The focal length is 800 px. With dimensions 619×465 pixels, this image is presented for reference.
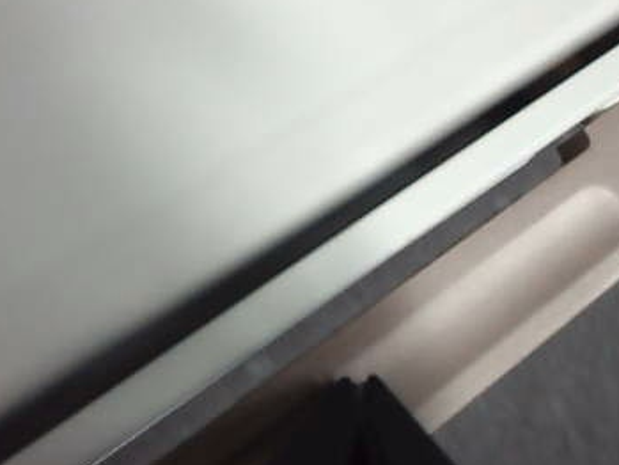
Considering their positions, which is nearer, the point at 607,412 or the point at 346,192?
the point at 346,192

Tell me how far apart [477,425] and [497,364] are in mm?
206

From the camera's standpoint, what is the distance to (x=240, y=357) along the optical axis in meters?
0.117

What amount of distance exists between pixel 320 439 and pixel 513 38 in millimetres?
75

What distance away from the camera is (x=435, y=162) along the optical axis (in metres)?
0.131

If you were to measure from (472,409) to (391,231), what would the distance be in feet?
0.732

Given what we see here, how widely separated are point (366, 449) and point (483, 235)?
0.047 metres

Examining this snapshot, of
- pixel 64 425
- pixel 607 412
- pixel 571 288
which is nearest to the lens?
pixel 64 425

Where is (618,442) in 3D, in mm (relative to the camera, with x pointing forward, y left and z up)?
(329, -127, -87)

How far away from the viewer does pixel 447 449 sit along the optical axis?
321mm

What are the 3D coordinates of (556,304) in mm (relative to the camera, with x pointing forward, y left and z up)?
(134, -41, -12)

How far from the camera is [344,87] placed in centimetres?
12.9

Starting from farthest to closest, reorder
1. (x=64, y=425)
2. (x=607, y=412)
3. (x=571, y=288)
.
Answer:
(x=607, y=412) > (x=571, y=288) > (x=64, y=425)

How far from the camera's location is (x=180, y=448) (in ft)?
0.404

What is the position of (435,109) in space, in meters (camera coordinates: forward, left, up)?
(0.130, -0.021, 0.020)

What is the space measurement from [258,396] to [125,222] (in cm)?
3.3

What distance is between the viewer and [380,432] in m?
0.101

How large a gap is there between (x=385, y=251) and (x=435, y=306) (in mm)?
16

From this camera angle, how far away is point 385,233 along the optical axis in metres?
0.122

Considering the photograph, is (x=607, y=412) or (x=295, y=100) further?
(x=607, y=412)

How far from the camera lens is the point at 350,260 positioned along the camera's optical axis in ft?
0.397

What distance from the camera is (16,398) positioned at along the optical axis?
0.115m
